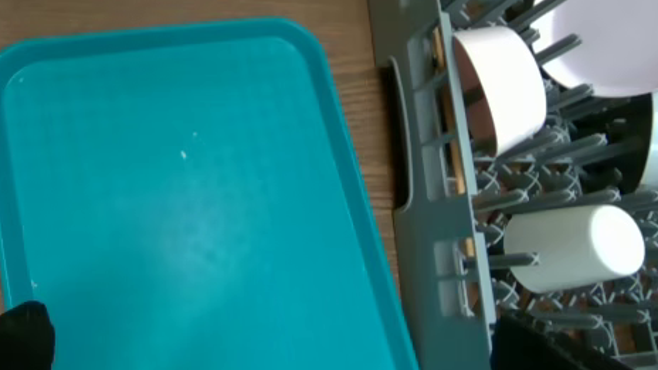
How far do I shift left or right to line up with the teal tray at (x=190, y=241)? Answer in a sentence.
Laterally, the teal tray at (x=190, y=241) lies away from the gripper tips by 7.0 centimetres to the left.

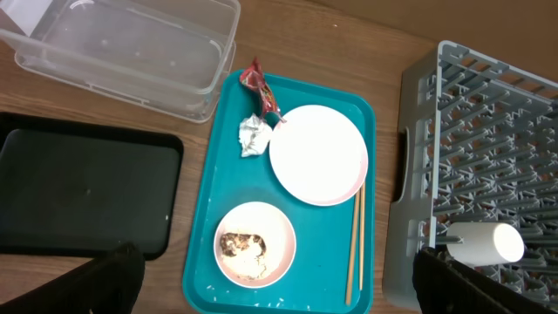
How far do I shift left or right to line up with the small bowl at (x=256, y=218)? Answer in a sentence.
Laterally, the small bowl at (x=256, y=218) lies away from the gripper tips by 3.7 centimetres to the left.

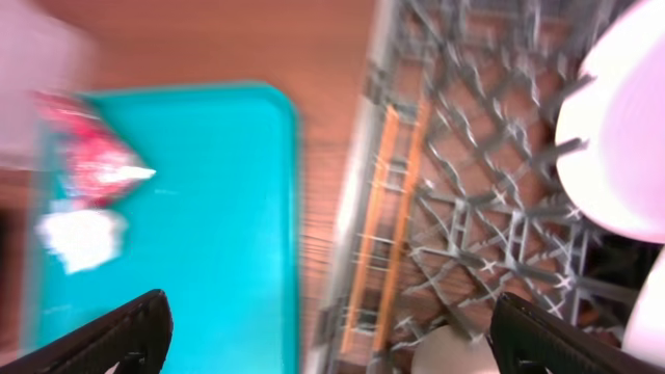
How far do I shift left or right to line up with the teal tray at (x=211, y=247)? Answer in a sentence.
Laterally, the teal tray at (x=211, y=247) lies away from the gripper tips by 13.0 centimetres to the left.

